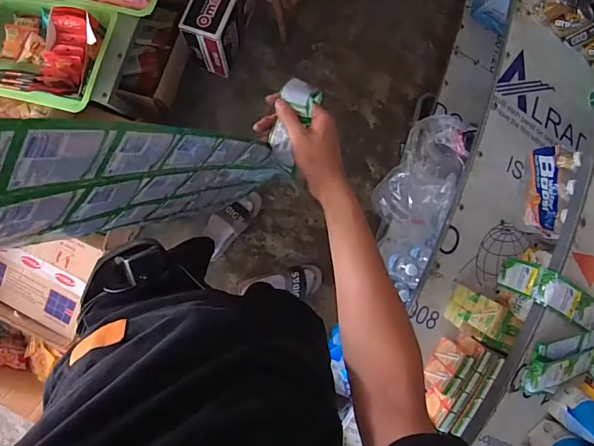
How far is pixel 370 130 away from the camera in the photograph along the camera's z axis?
4.942 feet

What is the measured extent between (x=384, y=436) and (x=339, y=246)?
21.9 centimetres

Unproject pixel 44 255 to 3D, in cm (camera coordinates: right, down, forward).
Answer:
(-71.8, 8.3, 111.7)

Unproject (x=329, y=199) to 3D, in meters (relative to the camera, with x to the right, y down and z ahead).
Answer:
(0.039, -0.027, 0.518)

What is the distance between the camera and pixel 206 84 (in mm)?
1409

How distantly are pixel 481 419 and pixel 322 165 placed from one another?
0.41m

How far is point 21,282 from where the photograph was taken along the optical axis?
3.632 feet

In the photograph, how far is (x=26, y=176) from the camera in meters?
0.20

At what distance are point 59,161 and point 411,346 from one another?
377mm

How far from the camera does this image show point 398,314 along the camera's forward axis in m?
0.46

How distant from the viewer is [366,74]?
58.01 inches

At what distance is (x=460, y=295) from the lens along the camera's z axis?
941 millimetres

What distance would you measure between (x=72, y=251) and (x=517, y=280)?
1.10 metres

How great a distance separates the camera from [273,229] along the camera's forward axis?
1.50 meters

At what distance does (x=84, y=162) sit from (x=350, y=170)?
1290mm

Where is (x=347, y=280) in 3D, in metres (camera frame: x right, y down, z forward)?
(0.058, 0.064, 0.496)

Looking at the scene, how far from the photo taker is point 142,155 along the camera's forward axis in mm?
308
